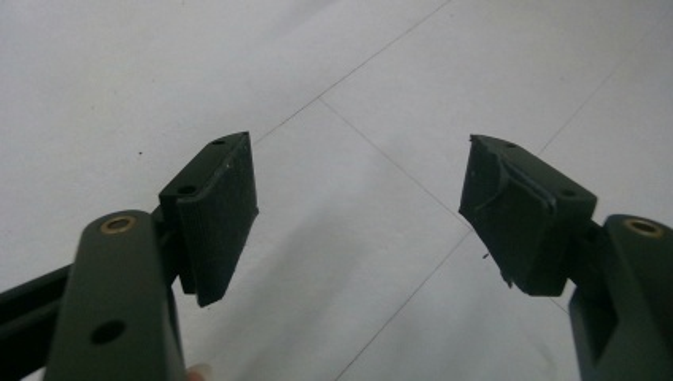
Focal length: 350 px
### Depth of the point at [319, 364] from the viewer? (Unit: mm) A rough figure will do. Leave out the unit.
119

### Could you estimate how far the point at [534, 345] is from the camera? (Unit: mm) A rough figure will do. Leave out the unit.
122

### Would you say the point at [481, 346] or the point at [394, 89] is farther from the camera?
point at [394, 89]

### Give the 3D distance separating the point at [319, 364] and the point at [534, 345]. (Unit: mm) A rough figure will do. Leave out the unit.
77

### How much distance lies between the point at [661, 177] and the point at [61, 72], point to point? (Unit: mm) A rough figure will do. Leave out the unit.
287

